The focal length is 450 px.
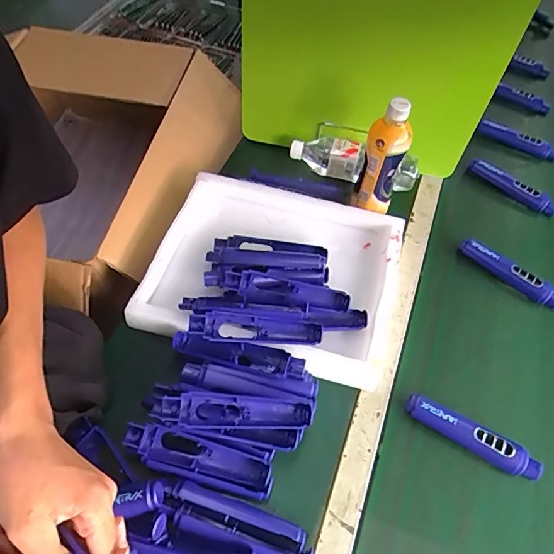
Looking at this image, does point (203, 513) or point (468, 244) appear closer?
point (203, 513)

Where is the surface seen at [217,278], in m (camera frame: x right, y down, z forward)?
(-0.085, 0.002, 0.642)

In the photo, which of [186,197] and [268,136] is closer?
[186,197]

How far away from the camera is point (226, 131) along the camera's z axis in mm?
917

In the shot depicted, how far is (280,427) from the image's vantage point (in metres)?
0.54

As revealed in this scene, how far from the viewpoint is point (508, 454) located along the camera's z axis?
55.7 cm

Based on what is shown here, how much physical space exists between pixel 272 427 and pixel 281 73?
23.40 inches

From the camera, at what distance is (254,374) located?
57.5cm

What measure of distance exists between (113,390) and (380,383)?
13.95 inches

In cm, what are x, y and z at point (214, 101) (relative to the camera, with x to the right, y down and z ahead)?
(-13.1, -36.9, 94.4)

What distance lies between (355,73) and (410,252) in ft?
0.97

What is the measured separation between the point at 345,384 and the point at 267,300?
0.16 meters

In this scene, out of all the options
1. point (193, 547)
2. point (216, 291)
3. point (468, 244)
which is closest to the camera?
point (193, 547)

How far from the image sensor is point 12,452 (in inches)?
12.04

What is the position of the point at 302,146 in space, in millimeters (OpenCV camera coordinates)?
(49, -250, 861)

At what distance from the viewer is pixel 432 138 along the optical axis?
2.743ft

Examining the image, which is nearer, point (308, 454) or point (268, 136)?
point (308, 454)

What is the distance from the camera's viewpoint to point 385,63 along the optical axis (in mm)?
615

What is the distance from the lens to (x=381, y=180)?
737 mm

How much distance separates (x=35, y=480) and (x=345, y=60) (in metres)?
0.63

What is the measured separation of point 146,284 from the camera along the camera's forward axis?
645 mm

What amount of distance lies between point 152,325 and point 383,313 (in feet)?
1.10

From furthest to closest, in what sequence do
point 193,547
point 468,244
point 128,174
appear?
point 128,174 → point 468,244 → point 193,547
